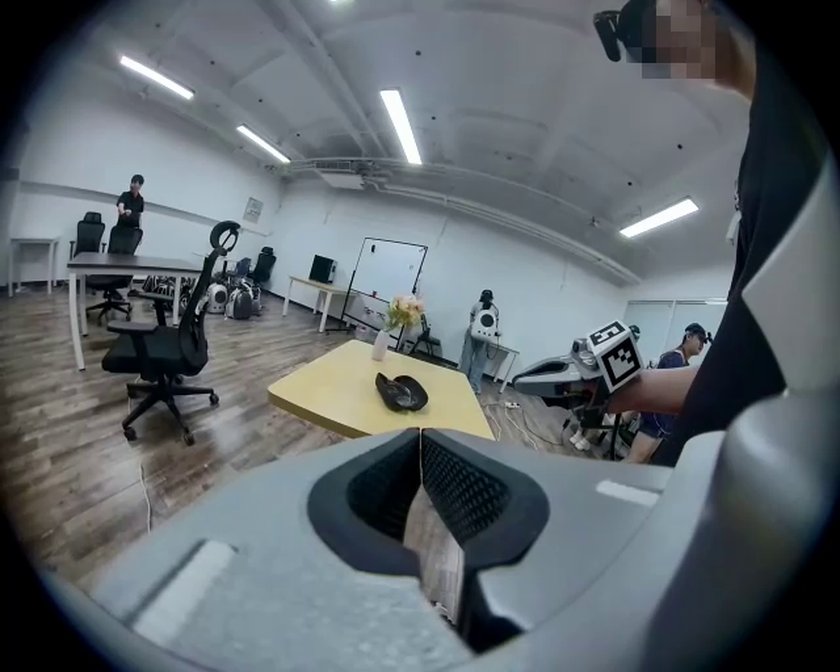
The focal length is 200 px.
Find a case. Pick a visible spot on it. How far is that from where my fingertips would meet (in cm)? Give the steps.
Where the fingertips would meet: pixel (433, 424), depth ~ 11.0 cm
Case: pixel (400, 389), depth ~ 57.9 cm
Forward = object depth - fingertip depth = 57.9 - 11.0 = 46.9 cm
Right of the fingertips ~ -6.5 cm
Down from the fingertips ~ 11.3 cm
Straight-line distance = sqrt(forward**2 + right**2 + down**2) = sqrt(46.9**2 + (-6.5)**2 + 11.3**2) = 48.7 cm
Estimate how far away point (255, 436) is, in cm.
92.5
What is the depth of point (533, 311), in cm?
347.2
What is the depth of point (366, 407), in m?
0.50
